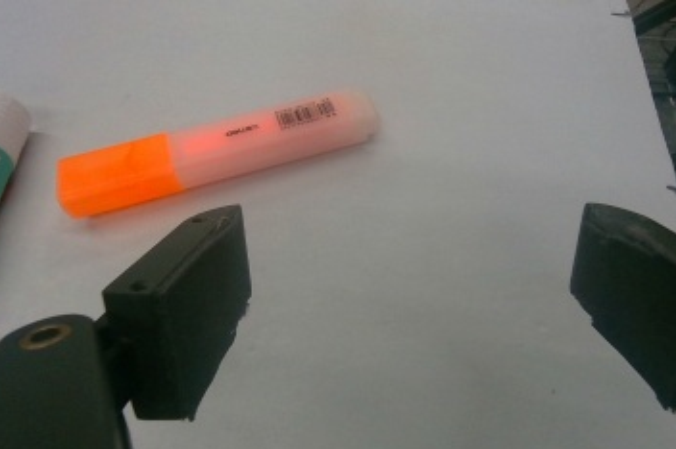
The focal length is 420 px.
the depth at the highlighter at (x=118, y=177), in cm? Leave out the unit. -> 15.0
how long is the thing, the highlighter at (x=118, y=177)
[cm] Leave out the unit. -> 11.9
